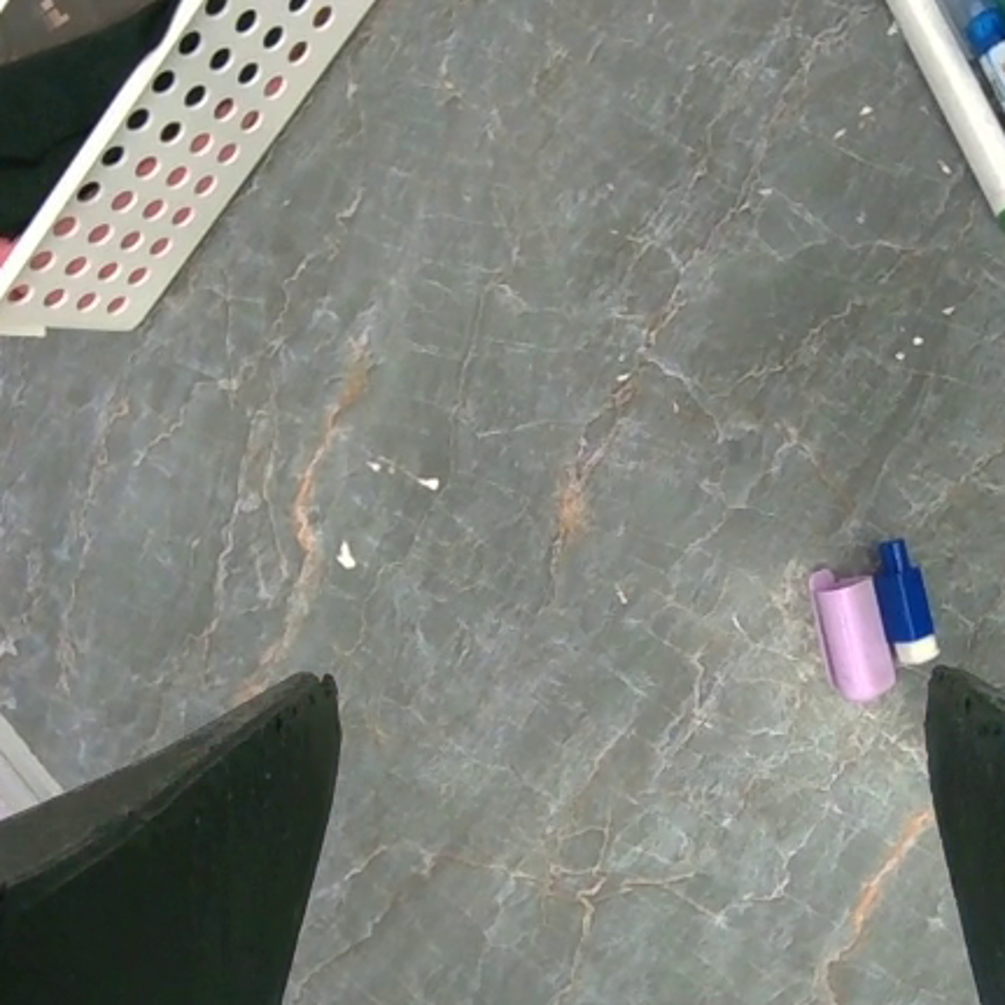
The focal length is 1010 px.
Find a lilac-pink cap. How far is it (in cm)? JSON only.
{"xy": [854, 647], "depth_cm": 33.2}
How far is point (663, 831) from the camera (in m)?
0.380
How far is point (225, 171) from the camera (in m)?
0.373
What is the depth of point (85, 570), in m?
0.431
